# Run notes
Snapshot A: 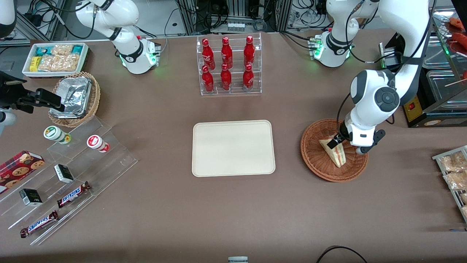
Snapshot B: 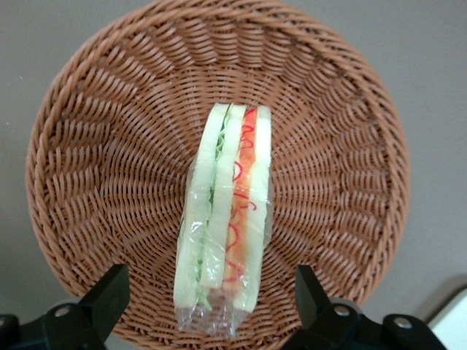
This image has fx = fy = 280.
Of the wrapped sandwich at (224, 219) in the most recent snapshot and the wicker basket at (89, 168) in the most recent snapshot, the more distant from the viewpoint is the wicker basket.
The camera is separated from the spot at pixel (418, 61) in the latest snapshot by 25.2 cm.
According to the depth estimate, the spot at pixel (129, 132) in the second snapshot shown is 25.0 cm from the camera.
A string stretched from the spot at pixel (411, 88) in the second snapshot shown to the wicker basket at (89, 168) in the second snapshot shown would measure 29.9 cm.
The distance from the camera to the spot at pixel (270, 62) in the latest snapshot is 22.8 cm.
